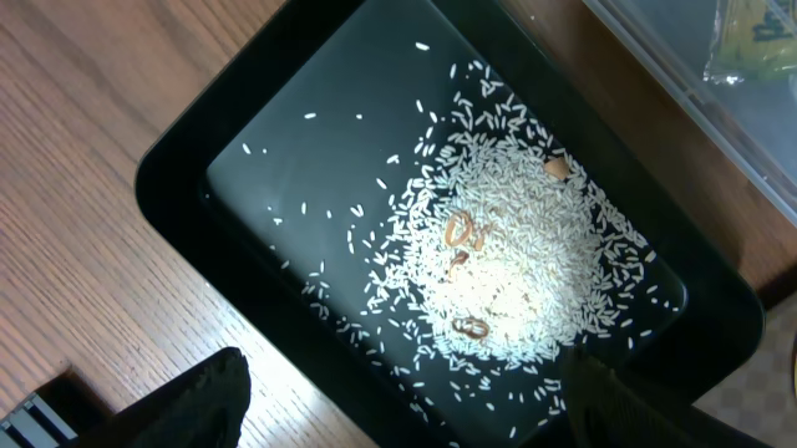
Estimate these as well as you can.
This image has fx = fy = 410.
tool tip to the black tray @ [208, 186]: 18.1 centimeters
